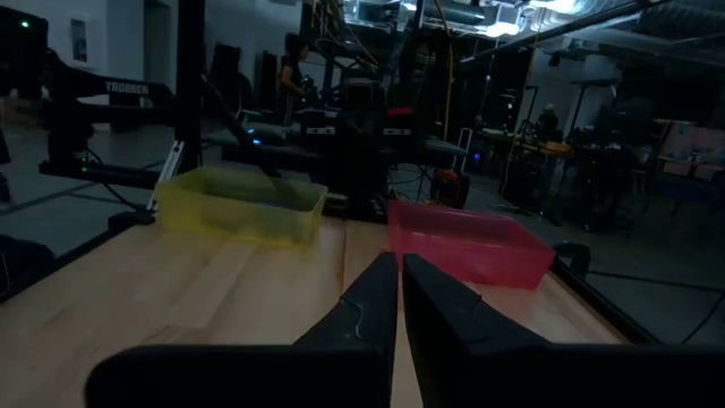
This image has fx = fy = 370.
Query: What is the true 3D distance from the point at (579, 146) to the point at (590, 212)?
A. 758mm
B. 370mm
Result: A. 758mm
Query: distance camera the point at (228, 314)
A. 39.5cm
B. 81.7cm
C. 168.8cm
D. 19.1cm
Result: A. 39.5cm
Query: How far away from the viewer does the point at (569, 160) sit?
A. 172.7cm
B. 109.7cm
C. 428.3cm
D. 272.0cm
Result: C. 428.3cm
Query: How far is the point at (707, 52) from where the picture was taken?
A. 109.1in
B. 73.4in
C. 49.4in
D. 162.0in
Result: D. 162.0in
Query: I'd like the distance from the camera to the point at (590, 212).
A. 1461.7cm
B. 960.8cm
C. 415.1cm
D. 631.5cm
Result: C. 415.1cm
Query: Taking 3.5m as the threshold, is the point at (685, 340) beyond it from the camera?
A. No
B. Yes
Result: A. No
